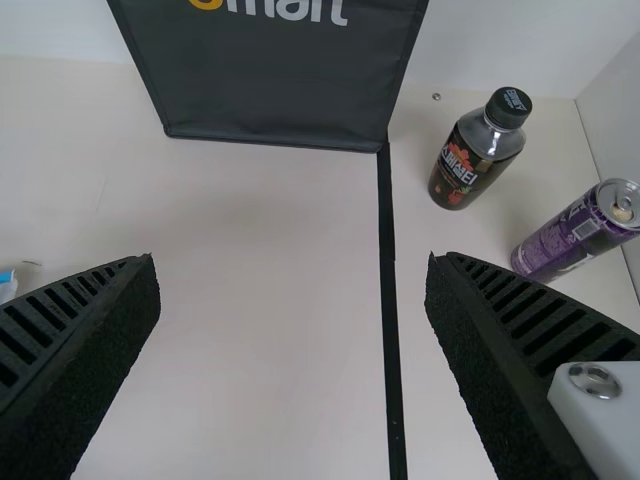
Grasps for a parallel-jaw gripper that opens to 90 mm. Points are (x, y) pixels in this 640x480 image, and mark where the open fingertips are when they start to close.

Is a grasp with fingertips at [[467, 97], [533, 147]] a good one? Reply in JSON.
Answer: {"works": true}

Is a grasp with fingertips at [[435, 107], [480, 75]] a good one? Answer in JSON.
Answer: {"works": false, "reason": "misses"}

